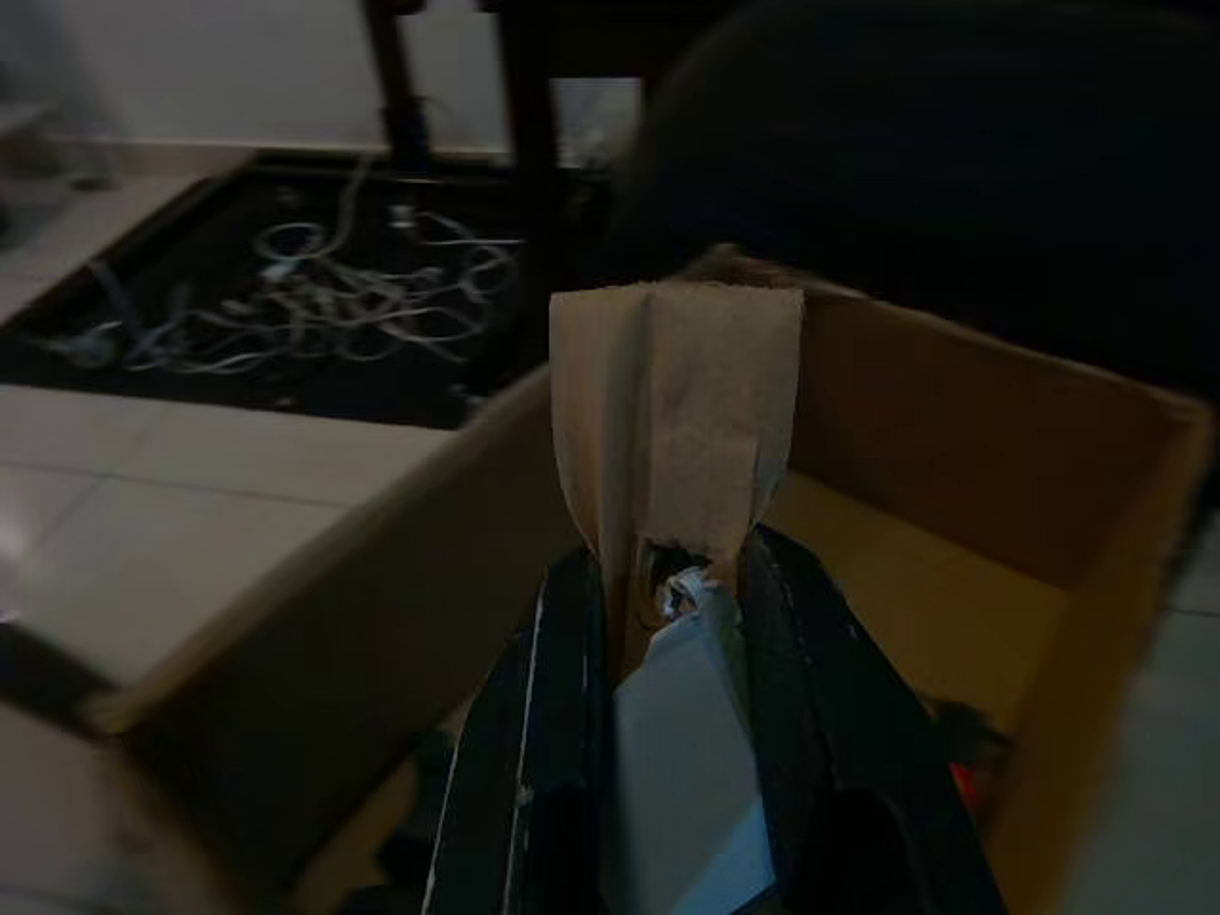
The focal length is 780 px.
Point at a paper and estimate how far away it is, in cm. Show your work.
Position in the image: (671, 427)
Opposite edges: (560, 470), (781, 477)
Span in the image = sqrt((781 - 560)^2 + (477 - 470)^2) = 221 px
True span: about 3.1 cm
Depth = focal length * true span / span in the image = 780 * 3.1 / 221 = 10.9 cm
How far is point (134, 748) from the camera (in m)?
0.291
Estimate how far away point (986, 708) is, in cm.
43.8
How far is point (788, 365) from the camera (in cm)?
10.6
